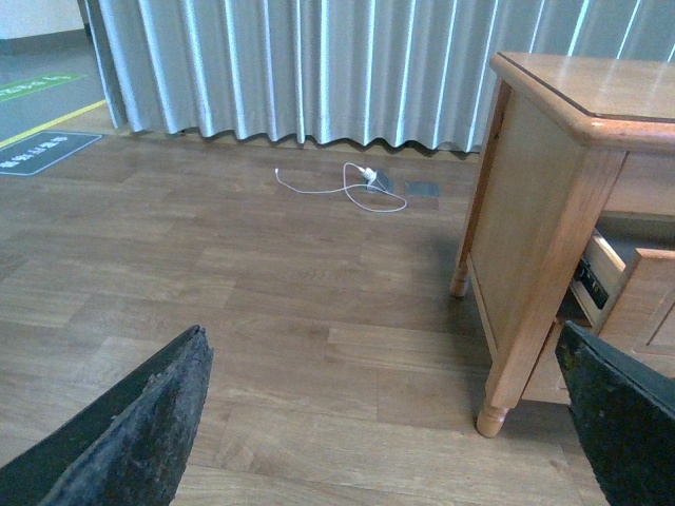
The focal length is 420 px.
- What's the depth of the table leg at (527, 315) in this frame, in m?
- 0.518 m
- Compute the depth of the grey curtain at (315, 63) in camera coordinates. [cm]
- 161.2 cm
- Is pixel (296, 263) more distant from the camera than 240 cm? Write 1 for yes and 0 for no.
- 0
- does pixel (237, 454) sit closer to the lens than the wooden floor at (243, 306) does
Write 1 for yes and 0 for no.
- 1
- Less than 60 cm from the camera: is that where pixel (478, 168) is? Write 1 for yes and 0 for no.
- 0
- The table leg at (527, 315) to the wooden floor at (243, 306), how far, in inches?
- 24.4 in
